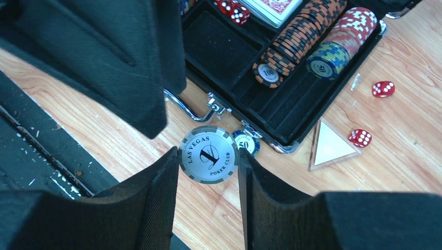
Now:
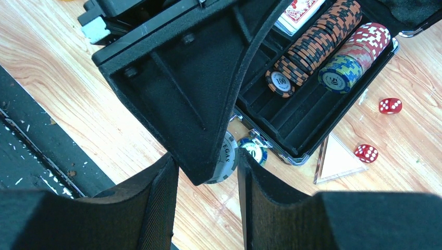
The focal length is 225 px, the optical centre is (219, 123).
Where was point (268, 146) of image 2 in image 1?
[258, 136]
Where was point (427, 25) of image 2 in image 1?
[412, 5]
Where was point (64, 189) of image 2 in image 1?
[72, 187]
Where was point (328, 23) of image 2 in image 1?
[311, 12]
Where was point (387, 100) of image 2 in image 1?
[379, 83]
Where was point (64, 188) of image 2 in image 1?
[72, 186]
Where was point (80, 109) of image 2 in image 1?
[82, 113]
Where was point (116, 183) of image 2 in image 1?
[119, 180]
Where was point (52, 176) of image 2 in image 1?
[61, 176]
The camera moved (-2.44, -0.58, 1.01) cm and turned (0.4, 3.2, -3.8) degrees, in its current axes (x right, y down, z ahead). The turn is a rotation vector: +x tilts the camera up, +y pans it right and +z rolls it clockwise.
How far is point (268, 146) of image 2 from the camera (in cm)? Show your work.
Same point in image 1: (258, 136)
Lens distortion: small
Corrected for the turn = (258, 136) rotated by (-0.4, -3.2, 3.8) degrees = (244, 140)
Disparity in x = 244 - 268 = -24 px
Pixels from centre = 244 - 219 = 25 px
Depth = (focal length * move right - pixels from centre * move ahead) / disparity = (225 * (-2.44) - 25 * 1.01) / (-24) = (-549 - 25.25) / (-24) = -574.25 / (-24) = 23.9 cm
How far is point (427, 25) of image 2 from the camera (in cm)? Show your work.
Same point in image 1: (412, 5)
Lens distortion: small
Corrected for the turn = (412, 5) rotated by (-0.4, -3.2, 3.8) degrees = (397, 24)
Disparity in x = 397 - 427 = -30 px
Pixels from centre = 397 - 219 = 178 px
Depth = (focal length * move right - pixels from centre * move ahead) / disparity = (225 * (-2.44) - 178 * 1.01) / (-30) = (-549 - 179.78) / (-30) = -728.78 / (-30) = 24.3 cm
